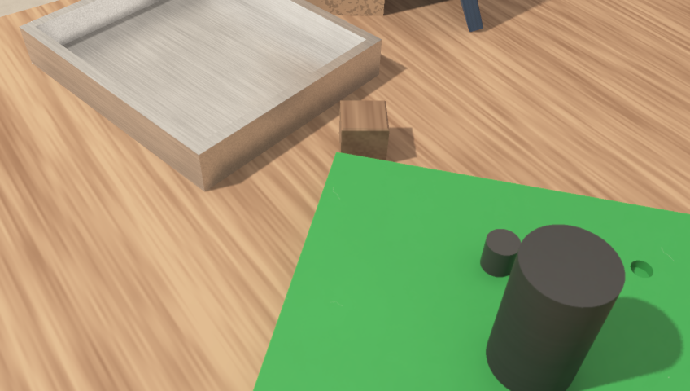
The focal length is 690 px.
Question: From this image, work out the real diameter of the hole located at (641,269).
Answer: 8 mm

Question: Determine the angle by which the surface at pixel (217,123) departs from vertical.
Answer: 90 deg

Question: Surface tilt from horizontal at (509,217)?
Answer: 0 deg

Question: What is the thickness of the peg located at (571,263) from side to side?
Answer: 29 mm

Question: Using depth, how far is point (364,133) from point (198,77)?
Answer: 96 mm

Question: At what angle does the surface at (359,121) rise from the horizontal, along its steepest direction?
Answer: 0 deg

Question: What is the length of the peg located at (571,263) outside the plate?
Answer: 49 mm

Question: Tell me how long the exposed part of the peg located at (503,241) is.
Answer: 12 mm

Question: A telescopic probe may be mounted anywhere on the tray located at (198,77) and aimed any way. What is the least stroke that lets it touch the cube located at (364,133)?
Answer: 16 mm

